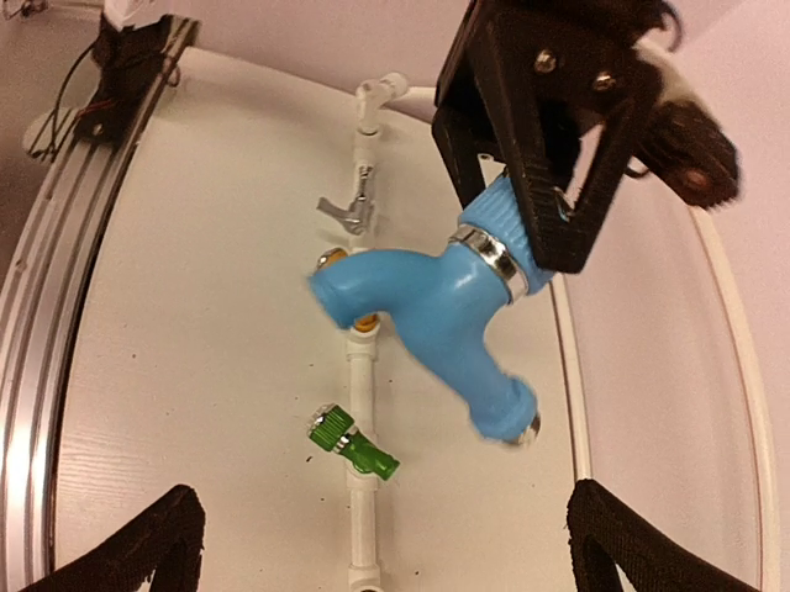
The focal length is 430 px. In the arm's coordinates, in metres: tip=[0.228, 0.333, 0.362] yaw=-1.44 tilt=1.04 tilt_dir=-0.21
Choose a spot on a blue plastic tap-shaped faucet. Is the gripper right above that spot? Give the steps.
Blue plastic tap-shaped faucet: pixel (442, 299)
Where the gripper would land: (212, 493)
Gap right in the image ≈ 0.019 m
Gap up in the image ≈ 0.063 m
Image right, in the arm's axes = (cos(yaw), sin(yaw)) = (cos(-1.44), sin(-1.44)) = (0.130, -0.991)
Image up, in the arm's axes = (-sin(yaw), cos(yaw)) = (0.991, 0.130)
Move = gap right * image right + gap up * image up = 0.019 * (0.130, -0.991) + 0.063 * (0.991, 0.130) = (0.065, -0.011) m
Target = tip + move = (0.228, 0.333) + (0.065, -0.011) = (0.293, 0.322) m
Length of the move = sqrt(0.065^2 + (-0.011)^2) = 0.066 m
Lined up (within 0.02 m)? 0.066 >= 0.02, so no
